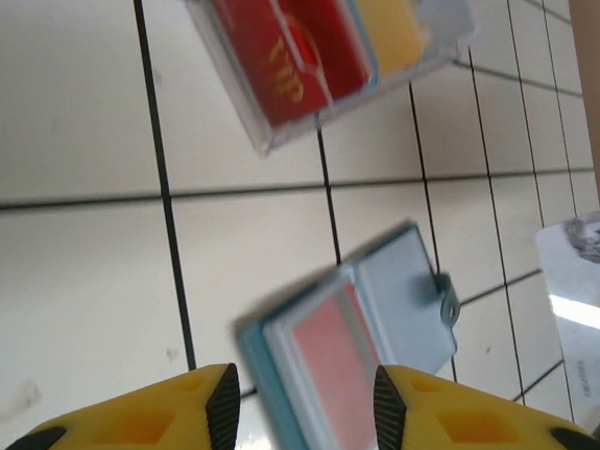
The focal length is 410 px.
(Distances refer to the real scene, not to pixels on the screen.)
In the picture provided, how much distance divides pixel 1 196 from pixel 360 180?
0.191 metres

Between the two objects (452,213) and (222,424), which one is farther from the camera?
(452,213)

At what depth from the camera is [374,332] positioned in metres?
0.248

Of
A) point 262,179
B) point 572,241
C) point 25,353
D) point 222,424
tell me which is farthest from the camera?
point 262,179

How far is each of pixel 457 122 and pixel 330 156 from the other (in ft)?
0.516

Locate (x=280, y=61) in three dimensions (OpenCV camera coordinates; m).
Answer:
(-0.010, -0.079, 0.201)

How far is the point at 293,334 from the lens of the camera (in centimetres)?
20.6

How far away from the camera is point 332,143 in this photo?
257 millimetres

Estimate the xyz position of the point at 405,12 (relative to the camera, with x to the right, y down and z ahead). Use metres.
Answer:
(0.054, -0.110, 0.213)

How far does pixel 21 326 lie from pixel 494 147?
15.19 inches

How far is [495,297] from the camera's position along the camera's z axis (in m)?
0.358

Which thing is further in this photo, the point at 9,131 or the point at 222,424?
the point at 9,131

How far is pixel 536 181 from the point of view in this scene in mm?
438

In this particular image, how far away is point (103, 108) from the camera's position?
176mm

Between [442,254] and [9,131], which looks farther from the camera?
[442,254]

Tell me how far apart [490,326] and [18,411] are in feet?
1.092

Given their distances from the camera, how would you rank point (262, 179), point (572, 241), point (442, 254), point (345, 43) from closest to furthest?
1. point (572, 241)
2. point (345, 43)
3. point (262, 179)
4. point (442, 254)

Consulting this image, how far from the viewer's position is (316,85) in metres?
0.199

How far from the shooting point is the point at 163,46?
0.196 metres

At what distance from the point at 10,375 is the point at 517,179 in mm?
426

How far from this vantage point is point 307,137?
0.803 ft

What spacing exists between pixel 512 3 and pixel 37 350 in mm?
530

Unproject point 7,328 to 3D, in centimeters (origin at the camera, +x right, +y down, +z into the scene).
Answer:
(-10.5, 3.7, 14.7)
